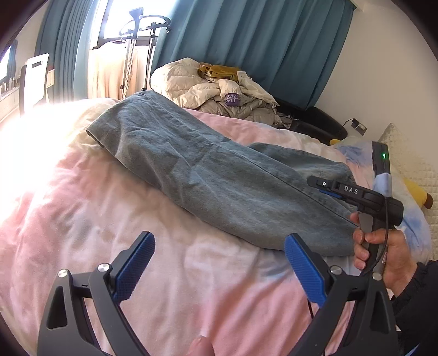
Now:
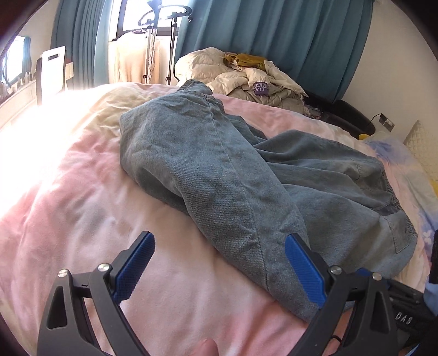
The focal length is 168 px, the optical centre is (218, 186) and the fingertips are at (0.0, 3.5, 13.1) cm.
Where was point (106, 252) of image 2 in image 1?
[94, 256]
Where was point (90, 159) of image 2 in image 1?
[74, 175]
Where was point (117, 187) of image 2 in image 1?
[100, 201]
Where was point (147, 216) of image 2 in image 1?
[126, 225]
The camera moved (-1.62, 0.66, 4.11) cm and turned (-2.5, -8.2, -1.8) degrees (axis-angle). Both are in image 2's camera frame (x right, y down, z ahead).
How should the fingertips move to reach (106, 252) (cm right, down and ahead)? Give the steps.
Same point in image 1: (94, 256)
Lens distortion: too large to triangulate
Depth by eye: about 13.6 cm
Right of the camera: about -11.6 cm
Down from the camera: about 6.9 cm
Offset = (right, down, depth) - fingertips = (-11.6, 6.9, 13.6) - (0.0, 3.5, 13.1) = (-11.6, 3.4, 0.5) cm
Would the fingertips close on that exact spot? no
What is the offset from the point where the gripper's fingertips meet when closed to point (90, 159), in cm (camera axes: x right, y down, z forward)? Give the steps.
Same point in image 1: (74, 175)
Lens distortion: too large to triangulate
Depth by eye: about 20.3 cm
Right of the camera: about -20.0 cm
Down from the camera: about -4.2 cm
Offset = (right, down, depth) - fingertips = (-20.0, -4.2, 20.3) - (0.0, 3.5, 13.1) = (-20.0, -7.7, 7.2) cm
Would the fingertips close on that exact spot? no
